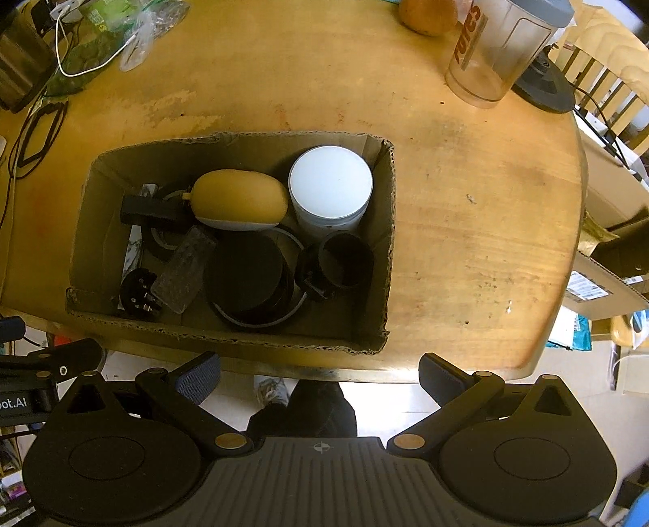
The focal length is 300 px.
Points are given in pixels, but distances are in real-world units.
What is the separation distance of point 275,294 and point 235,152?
0.356 ft

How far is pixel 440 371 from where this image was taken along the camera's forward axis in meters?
0.109

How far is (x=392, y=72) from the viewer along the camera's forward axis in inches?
10.82

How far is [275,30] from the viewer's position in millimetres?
288

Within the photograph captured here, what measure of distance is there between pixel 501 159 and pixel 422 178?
0.102 metres

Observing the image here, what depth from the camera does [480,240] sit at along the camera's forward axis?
248 millimetres

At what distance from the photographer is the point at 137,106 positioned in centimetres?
27.5

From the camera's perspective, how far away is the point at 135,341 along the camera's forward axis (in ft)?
0.775

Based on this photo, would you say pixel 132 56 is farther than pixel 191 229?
Yes

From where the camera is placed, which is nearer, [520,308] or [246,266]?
[246,266]

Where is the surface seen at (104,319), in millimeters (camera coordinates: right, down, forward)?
(-152, 27, 172)

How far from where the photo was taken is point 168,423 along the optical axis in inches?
2.63

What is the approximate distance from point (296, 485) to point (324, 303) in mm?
190

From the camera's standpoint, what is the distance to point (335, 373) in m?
0.234

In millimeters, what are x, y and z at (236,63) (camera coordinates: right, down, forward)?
(-100, -257, 280)

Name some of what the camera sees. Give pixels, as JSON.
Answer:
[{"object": "grey lid", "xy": [546, 11]}]

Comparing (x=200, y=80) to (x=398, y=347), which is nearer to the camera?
(x=398, y=347)

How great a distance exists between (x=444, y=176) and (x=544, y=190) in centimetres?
12.9
